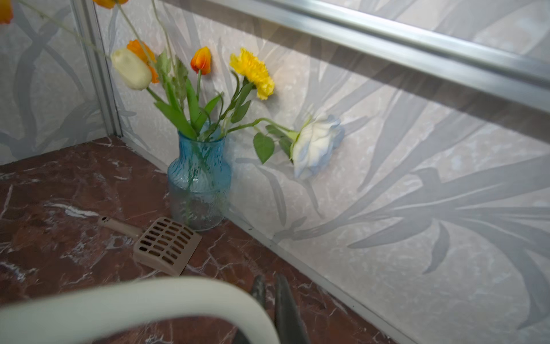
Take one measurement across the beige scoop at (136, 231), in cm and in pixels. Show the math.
Actual size ≈ 19.0 cm
Opposite edges: (104, 216), (190, 257)
Size in the image = √((190 − 104)² + (257 − 216)²) = 95 px
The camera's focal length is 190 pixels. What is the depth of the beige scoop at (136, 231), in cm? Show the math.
Distance = focal length × actual size / size in the image = 190 × 19.0 / 95 = 38.0 cm
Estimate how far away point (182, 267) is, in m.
0.35
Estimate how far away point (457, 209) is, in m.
0.26
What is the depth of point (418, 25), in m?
0.21
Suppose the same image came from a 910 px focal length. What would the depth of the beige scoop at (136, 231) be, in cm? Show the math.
Distance = focal length × actual size / size in the image = 910 × 19.0 / 95 = 182.0 cm
